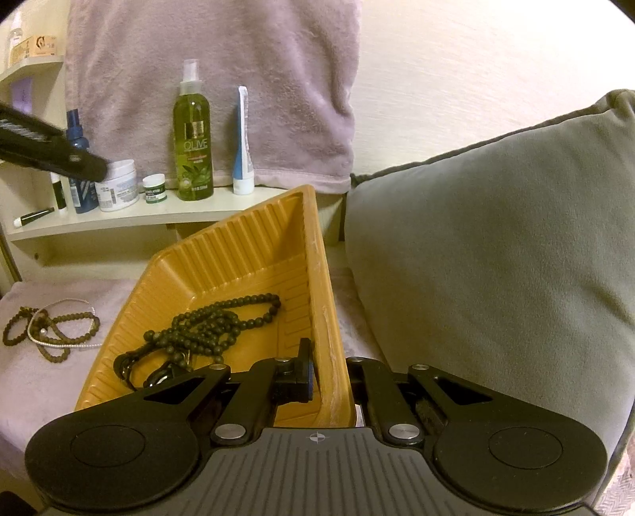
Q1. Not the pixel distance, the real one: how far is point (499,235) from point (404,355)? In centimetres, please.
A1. Around 13.0 centimetres

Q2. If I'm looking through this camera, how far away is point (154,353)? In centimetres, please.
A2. Around 24.0 centimetres

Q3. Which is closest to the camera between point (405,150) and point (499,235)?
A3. Point (499,235)

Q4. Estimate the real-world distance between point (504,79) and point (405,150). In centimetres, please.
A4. Around 24.2 centimetres

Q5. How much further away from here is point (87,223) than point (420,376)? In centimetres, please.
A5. Around 22.7 centimetres

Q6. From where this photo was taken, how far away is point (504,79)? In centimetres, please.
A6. Around 36.5 centimetres

